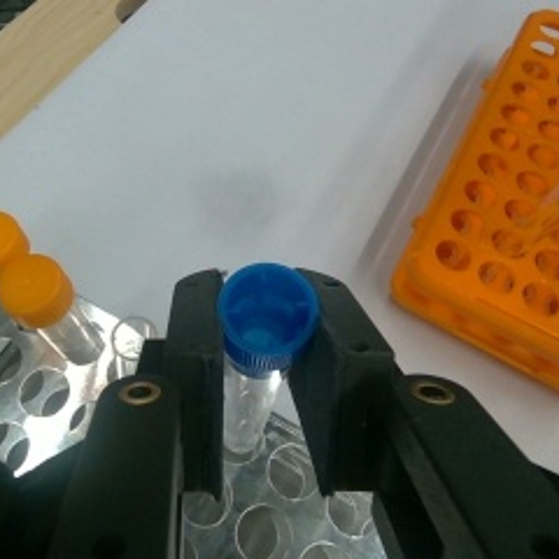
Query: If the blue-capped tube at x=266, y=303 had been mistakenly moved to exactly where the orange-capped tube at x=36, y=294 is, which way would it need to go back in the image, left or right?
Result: Right.
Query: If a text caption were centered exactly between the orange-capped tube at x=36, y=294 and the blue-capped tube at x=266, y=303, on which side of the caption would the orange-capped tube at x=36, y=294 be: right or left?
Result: Left.
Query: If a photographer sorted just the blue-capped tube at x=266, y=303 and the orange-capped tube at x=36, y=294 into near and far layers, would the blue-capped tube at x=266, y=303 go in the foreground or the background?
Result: The foreground.
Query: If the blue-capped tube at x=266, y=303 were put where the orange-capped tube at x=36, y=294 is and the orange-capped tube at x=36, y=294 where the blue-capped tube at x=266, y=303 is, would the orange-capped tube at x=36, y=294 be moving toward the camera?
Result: Yes.
